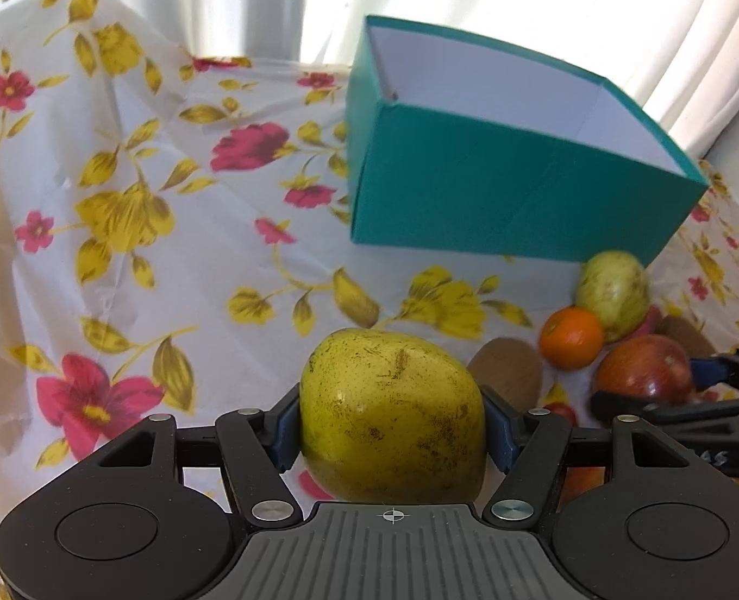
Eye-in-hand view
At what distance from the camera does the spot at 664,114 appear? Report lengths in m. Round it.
Maybe 0.50 m.

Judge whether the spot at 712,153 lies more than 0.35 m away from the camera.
yep

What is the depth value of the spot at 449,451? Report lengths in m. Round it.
Estimated at 0.10 m.

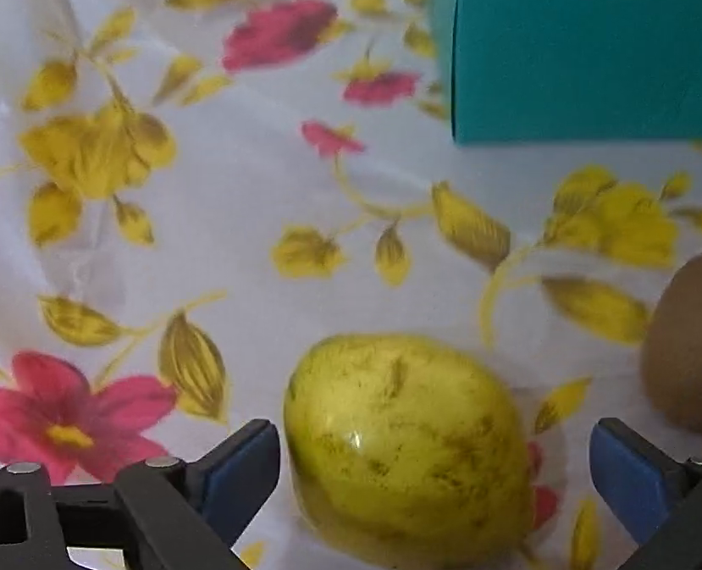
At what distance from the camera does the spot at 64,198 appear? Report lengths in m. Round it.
Maybe 0.25 m.

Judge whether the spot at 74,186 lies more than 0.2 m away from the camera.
yep

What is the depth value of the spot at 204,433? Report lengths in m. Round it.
Estimated at 0.20 m.

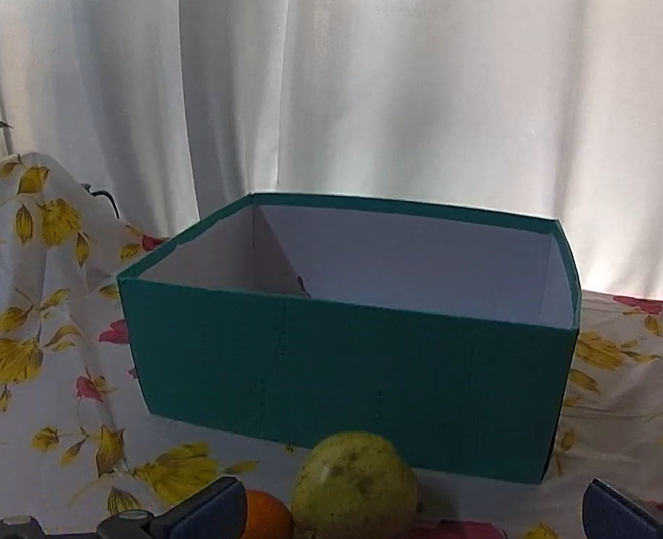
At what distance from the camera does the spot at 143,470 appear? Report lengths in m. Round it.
Maybe 0.31 m.

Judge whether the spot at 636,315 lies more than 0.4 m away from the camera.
yep

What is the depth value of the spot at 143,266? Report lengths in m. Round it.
Estimated at 0.36 m.

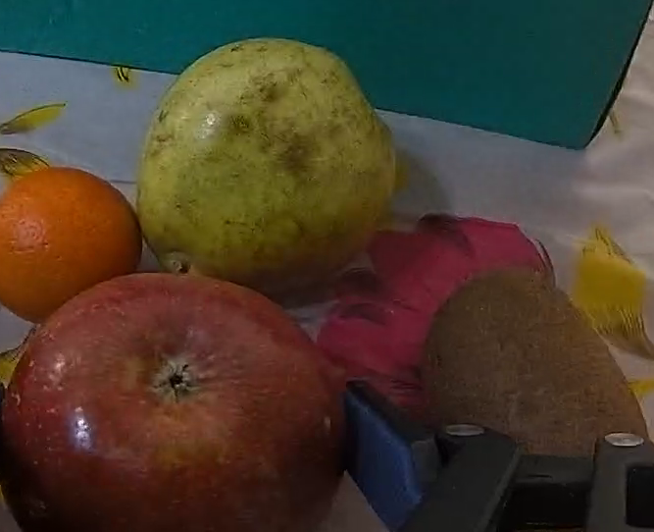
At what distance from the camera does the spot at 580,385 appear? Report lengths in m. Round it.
Maybe 0.15 m.

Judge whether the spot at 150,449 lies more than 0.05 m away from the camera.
yep

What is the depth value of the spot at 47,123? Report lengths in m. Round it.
Estimated at 0.22 m.

